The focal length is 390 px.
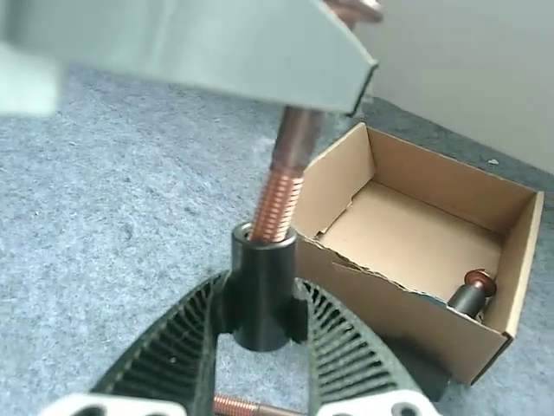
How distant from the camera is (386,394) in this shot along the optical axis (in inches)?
2.98

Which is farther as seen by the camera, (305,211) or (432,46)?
(432,46)

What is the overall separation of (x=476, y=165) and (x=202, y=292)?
380 mm

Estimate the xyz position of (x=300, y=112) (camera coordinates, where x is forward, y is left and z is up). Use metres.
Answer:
(0.090, -0.003, 0.022)

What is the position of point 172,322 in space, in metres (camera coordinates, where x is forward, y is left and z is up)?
(0.095, 0.028, -0.028)

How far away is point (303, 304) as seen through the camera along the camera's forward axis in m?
0.109

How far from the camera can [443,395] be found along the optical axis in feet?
0.705

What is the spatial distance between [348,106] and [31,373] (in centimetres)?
21.8

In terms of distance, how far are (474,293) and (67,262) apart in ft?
0.880

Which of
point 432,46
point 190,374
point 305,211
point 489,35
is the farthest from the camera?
point 432,46

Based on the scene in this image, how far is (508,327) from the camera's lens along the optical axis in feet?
0.632

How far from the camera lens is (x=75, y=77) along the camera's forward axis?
1.611 ft

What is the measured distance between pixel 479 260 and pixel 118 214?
280 mm

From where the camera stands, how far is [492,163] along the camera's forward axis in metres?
0.415

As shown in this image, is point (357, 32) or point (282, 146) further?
point (357, 32)

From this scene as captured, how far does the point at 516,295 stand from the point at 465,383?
0.187 ft

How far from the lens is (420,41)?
0.457 m

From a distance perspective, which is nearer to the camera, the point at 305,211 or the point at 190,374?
the point at 190,374

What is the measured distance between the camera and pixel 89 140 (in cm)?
38.2

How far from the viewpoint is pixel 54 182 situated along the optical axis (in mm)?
327

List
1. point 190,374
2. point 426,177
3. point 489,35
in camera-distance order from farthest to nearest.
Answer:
1. point 489,35
2. point 426,177
3. point 190,374

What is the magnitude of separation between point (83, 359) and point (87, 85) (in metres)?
0.375

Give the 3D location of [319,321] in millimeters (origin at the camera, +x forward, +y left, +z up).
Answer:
(101, -9, -29)
